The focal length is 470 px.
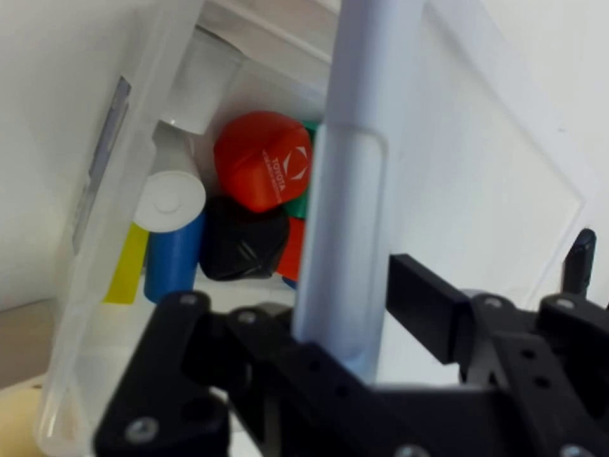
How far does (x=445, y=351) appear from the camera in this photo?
111 millimetres

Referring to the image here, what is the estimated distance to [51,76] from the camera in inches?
8.84

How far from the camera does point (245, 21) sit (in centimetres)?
26.5

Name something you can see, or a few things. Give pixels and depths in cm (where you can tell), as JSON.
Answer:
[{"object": "translucent lunchbox", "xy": [99, 317]}, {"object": "white cylindrical container", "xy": [168, 202], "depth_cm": 25.5}, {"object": "white lid", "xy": [353, 209], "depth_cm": 12.6}]

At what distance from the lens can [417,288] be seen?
0.465 feet

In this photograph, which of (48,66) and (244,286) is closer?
(48,66)

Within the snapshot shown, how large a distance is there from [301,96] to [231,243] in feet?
0.357

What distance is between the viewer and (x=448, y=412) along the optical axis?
0.090 meters

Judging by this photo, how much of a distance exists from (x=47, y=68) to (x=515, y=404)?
0.239 metres

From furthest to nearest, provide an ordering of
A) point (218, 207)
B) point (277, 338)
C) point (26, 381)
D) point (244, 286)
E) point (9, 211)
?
point (244, 286), point (218, 207), point (9, 211), point (26, 381), point (277, 338)

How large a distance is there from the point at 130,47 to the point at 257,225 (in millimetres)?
119

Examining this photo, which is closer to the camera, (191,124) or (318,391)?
(318,391)

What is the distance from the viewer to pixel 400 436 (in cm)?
7.3

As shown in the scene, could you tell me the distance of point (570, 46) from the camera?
47.4cm

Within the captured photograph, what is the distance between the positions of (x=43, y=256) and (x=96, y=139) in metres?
0.074

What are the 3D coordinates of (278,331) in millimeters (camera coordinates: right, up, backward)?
(-6, -25, -112)

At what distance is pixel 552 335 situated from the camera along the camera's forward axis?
0.377 feet

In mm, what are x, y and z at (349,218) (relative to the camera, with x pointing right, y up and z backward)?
(12, 3, -126)
